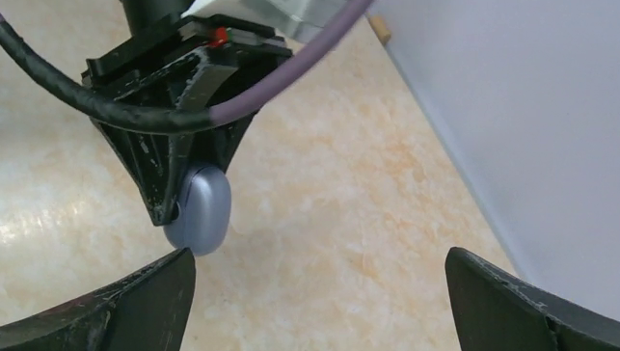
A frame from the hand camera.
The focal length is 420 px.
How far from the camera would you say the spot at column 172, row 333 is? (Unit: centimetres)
Close to 12.5 cm.
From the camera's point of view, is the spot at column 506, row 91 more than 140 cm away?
no
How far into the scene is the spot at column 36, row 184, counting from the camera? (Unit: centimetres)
47.0 cm.
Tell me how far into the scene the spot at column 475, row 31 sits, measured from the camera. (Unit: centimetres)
It's roughly 65.3 cm from the lens.
